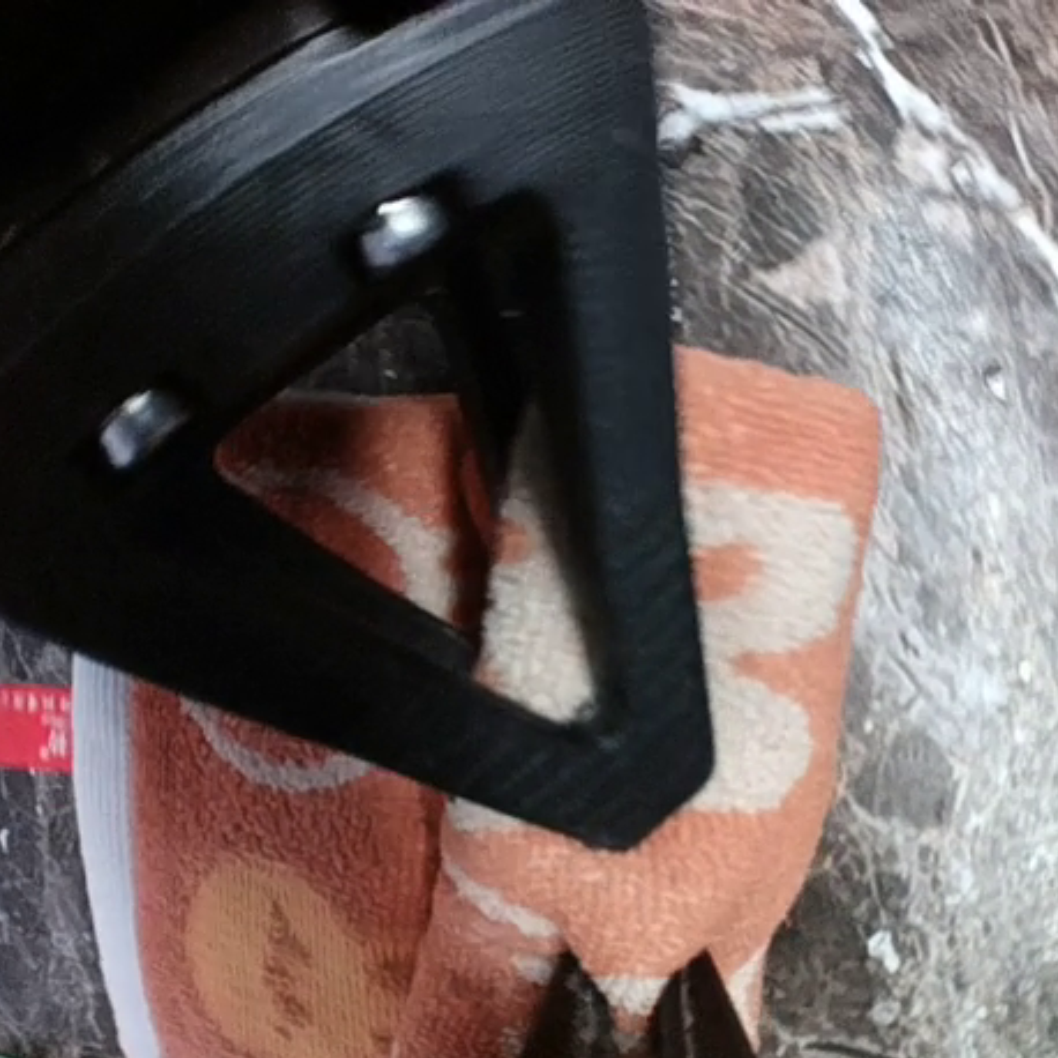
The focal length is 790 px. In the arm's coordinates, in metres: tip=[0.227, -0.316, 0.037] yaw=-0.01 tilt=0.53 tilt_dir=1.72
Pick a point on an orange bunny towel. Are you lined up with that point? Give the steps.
Orange bunny towel: at (326, 936)
Spot straight below the gripper: (637, 977)
Offset right in the picture ≈ -0.049 m
Offset up in the picture ≈ -0.002 m
Picture right, in the arm's axes = (cos(yaw), sin(yaw)) = (cos(-0.01), sin(-0.01)) = (1.000, -0.010)
Picture up, in the arm's axes = (-sin(yaw), cos(yaw)) = (0.010, 1.000)
Move = offset right * picture right + offset up * picture up = -0.049 * (1.000, -0.010) + (-0.002) * (0.010, 1.000) = (-0.049, -0.002) m
New position = tip + move = (0.227, -0.316) + (-0.049, -0.002) = (0.178, -0.318) m
Distance to move = sqrt((-0.049)^2 + (-0.002)^2) = 0.049 m
Lined up (within 0.02 m)? 0.049 >= 0.02, so no
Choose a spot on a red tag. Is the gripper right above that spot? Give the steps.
Red tag: at (28, 717)
Spot straight below the gripper: (637, 977)
Offset right in the picture ≈ -0.130 m
Offset up in the picture ≈ 0.026 m
Picture right, in the arm's axes = (cos(yaw), sin(yaw)) = (cos(-0.01), sin(-0.01)) = (1.000, -0.010)
Picture up, in the arm's axes = (-sin(yaw), cos(yaw)) = (0.010, 1.000)
Move = offset right * picture right + offset up * picture up = -0.130 * (1.000, -0.010) + 0.026 * (0.010, 1.000) = (-0.130, 0.027) m
New position = tip + move = (0.227, -0.316) + (-0.130, 0.027) = (0.097, -0.289) m
Distance to move = sqrt((-0.130)^2 + 0.027^2) = 0.133 m
Lined up (within 0.02 m)? 0.133 >= 0.02, so no
